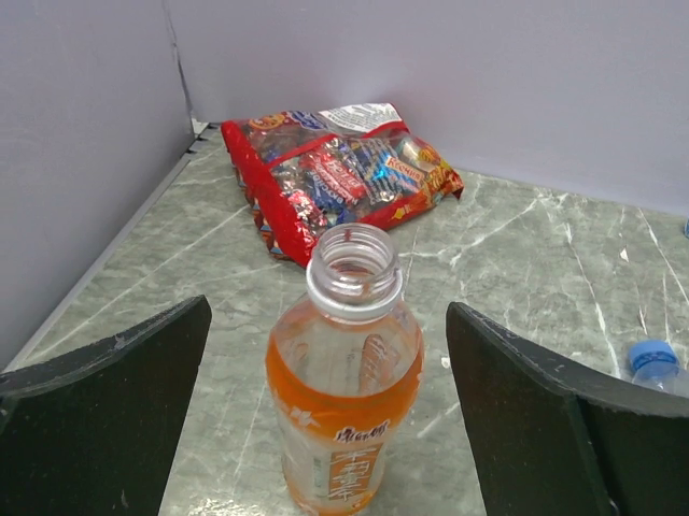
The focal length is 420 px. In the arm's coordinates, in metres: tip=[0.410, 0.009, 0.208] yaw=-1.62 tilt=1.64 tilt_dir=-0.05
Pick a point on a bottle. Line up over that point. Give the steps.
Bottle: at (346, 349)
Spot straight below the gripper: (326, 310)
Offset right in the image ≈ 0.007 m
Offset up in the image ≈ -0.015 m
Image right, in the arm's axes = (cos(yaw), sin(yaw)) = (cos(-1.62), sin(-1.62)) = (-0.049, -0.999)
Image up, in the arm's axes = (-sin(yaw), cos(yaw)) = (0.999, -0.049)
Move = offset right × image right + offset up × image up = 0.007 × (-0.049, -0.999) + (-0.015) × (0.999, -0.049) = (-0.015, -0.006) m
New position = tip + move = (0.410, 0.009) + (-0.015, -0.006) = (0.395, 0.003) m
Distance to move = √((-0.015)² + (-0.006)²) = 0.016 m
Lined up already (within 0.02 m)? 0.016 < 0.02, so yes
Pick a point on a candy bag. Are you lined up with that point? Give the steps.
Candy bag: at (314, 171)
Spot straight below the gripper: (326, 310)
Offset right in the image ≈ -0.015 m
Offset up in the image ≈ 0.259 m
Image right, in the arm's axes = (cos(yaw), sin(yaw)) = (cos(-1.62), sin(-1.62)) = (-0.049, -0.999)
Image up, in the arm's axes = (-sin(yaw), cos(yaw)) = (0.999, -0.049)
Move = offset right × image right + offset up × image up = -0.015 × (-0.049, -0.999) + 0.259 × (0.999, -0.049) = (0.259, 0.002) m
New position = tip + move = (0.410, 0.009) + (0.259, 0.002) = (0.669, 0.011) m
Distance to move = √(0.259² + 0.002²) = 0.259 m
Lined up (within 0.02 m)? 0.259 ≥ 0.02, so no
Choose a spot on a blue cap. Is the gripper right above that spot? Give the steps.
Blue cap: at (647, 352)
Spot straight below the gripper: (326, 310)
Offset right in the image ≈ 0.263 m
Offset up in the image ≈ 0.090 m, ignoring height (the point only appears below the landing spot because of the viewpoint)
Image right, in the arm's axes = (cos(yaw), sin(yaw)) = (cos(-1.62), sin(-1.62)) = (-0.049, -0.999)
Image up, in the arm's axes = (-sin(yaw), cos(yaw)) = (0.999, -0.049)
Move = offset right × image right + offset up × image up = 0.263 × (-0.049, -0.999) + 0.090 × (0.999, -0.049) = (0.077, -0.267) m
New position = tip + move = (0.410, 0.009) + (0.077, -0.267) = (0.487, -0.258) m
Distance to move = √(0.077² + (-0.267)²) = 0.278 m
Lined up (within 0.02 m)? 0.278 ≥ 0.02, so no
